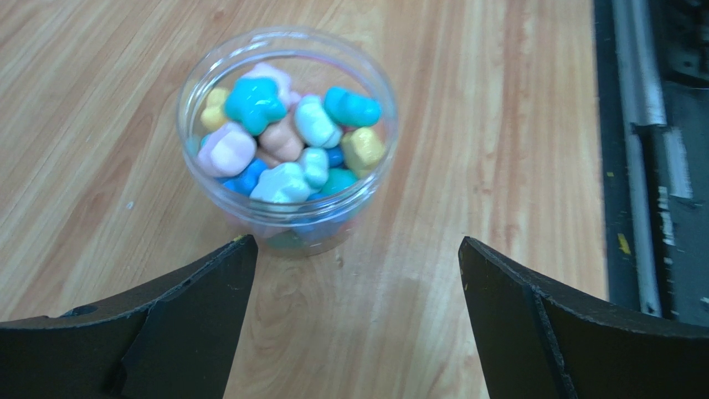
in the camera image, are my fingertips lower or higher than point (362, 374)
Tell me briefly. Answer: In the camera image, the fingertips appear higher than point (362, 374).
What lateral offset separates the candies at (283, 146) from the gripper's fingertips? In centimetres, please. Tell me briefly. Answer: About 3.0 cm left, I think.
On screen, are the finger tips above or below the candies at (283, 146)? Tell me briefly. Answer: The finger tips appear below the candies at (283, 146) in the picture.
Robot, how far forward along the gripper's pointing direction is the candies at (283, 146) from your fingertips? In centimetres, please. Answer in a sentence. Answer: The candies at (283, 146) are 2.7 cm ahead.
